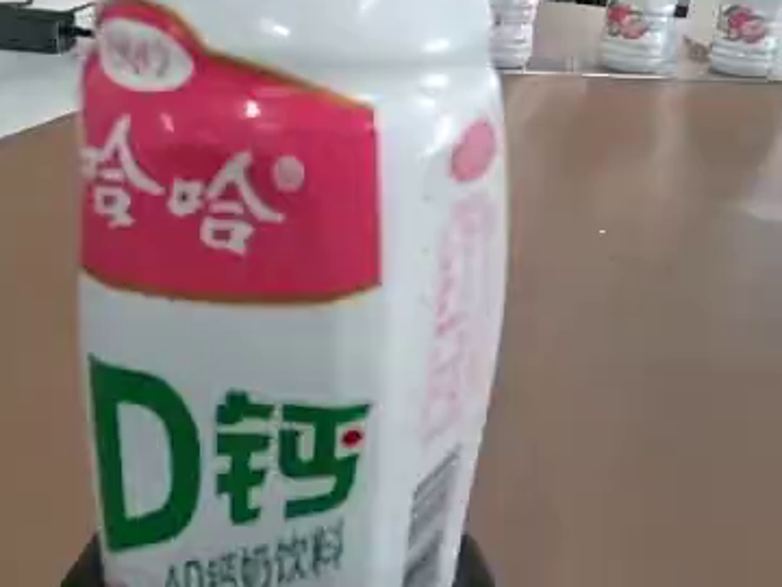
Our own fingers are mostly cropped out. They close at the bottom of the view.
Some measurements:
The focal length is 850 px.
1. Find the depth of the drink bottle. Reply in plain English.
I'd say 85 mm.
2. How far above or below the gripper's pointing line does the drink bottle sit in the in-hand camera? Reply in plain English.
Target offset 58 mm up.
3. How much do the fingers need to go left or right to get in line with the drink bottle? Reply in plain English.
It's 5 mm right.
